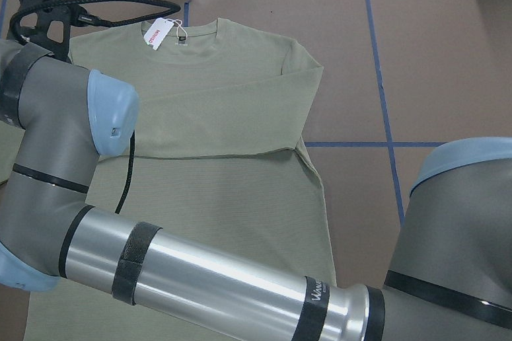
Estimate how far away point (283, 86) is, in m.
0.936
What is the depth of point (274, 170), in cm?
88.1
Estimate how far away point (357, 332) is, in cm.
38.3
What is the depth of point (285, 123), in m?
0.894
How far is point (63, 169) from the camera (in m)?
0.431
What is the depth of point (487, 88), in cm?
94.8
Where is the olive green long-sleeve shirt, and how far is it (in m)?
(222, 152), 0.888 m
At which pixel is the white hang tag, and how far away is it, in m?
(159, 30), 0.984 m
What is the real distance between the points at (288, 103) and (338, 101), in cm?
10.7
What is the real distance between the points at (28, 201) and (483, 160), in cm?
39.2
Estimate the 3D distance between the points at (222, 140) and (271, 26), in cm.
30.2
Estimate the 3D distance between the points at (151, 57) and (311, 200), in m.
0.442
